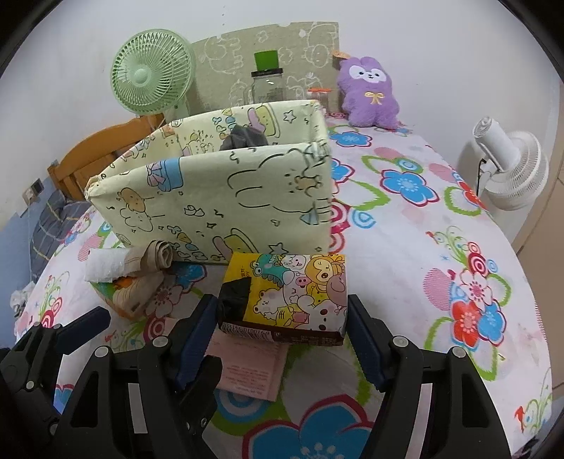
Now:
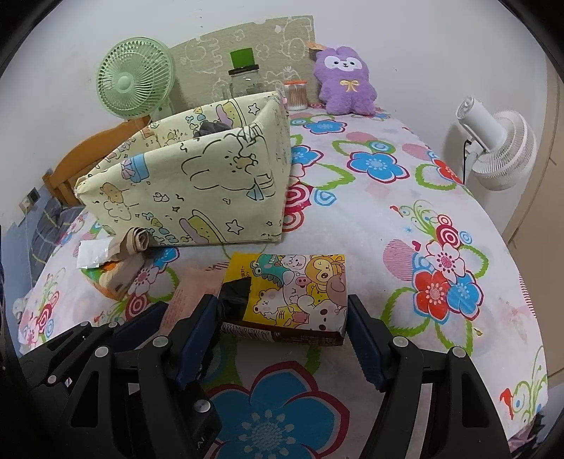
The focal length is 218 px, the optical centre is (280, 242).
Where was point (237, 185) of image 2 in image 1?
[291, 207]
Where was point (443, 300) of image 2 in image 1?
[475, 328]
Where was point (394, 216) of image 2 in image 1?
[430, 243]
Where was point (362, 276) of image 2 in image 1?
[406, 306]
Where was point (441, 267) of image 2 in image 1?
[472, 296]
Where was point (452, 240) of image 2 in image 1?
[481, 269]
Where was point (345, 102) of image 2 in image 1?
[369, 115]
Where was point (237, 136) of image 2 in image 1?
[304, 153]
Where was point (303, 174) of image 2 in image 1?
[337, 191]
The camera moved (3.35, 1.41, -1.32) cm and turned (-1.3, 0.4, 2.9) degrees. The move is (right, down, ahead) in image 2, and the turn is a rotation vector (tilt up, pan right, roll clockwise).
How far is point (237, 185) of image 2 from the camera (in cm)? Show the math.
In image 1: (291, 207)
Lens distortion: small
Without the rotation = (291, 207) rotated by (1.3, -0.4, -2.9) degrees = (288, 201)
Parallax in x = 288 - 237 = 51 px
Pixels from centre = 288 - 280 = 8 px
Depth = (focal length × move right - pixels from centre × move ahead) / parallax = (218 × 3.35 - 8 × (-1.32)) / 51 = (730.3 - (-10.56)) / 51 = 740.86 / 51 = 14.5 cm
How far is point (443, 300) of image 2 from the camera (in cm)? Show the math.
In image 1: (475, 328)
Lens distortion: too large to triangulate
Estimated depth ≈ 12.1 cm
